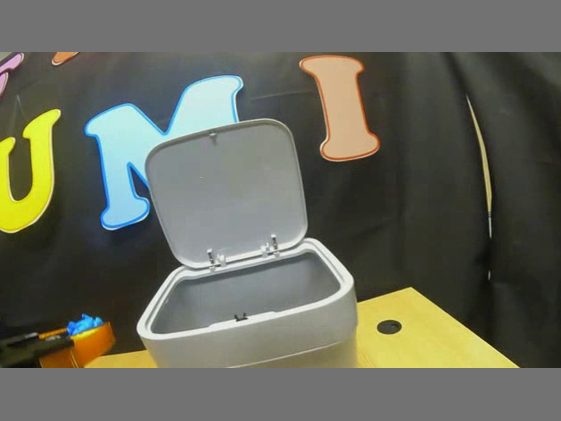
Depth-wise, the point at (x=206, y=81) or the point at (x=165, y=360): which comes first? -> The point at (x=165, y=360).
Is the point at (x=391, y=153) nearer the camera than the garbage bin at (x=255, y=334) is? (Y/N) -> N.
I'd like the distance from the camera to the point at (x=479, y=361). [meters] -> Approximately 0.326 m.
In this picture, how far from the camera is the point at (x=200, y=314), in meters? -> Approximately 0.370 m.
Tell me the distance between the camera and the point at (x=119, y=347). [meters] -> Approximately 0.579 m.
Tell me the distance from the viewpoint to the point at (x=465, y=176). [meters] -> Approximately 0.583 m.
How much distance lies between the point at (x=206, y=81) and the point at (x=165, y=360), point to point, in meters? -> Approximately 0.564 m.
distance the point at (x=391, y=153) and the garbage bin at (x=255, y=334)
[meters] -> Approximately 0.570 m.
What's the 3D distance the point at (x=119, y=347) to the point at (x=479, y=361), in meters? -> Approximately 0.828 m.
